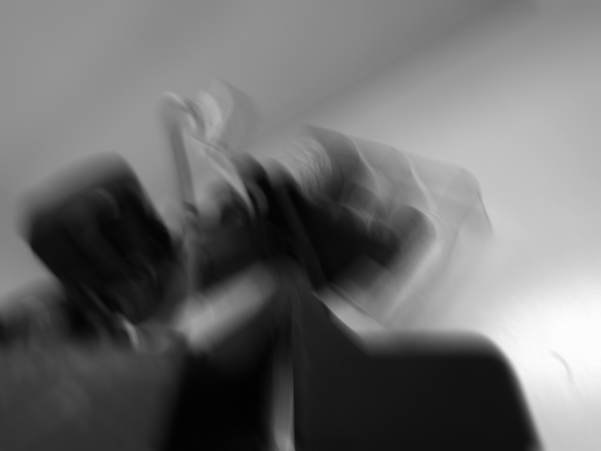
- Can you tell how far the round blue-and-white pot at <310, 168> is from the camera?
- 46.2 centimeters.
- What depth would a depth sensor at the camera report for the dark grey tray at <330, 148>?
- 47.3 centimeters.
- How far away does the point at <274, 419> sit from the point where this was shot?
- 7.5 centimeters.
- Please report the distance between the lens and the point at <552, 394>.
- 27.0 centimeters.
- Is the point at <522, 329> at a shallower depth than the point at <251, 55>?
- Yep.
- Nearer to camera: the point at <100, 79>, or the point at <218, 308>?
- The point at <218, 308>.
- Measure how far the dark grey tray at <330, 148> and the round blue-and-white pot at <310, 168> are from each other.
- 3.8 centimeters.
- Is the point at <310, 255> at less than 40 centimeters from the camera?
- Yep.
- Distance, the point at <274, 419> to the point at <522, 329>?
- 29.8 centimeters.
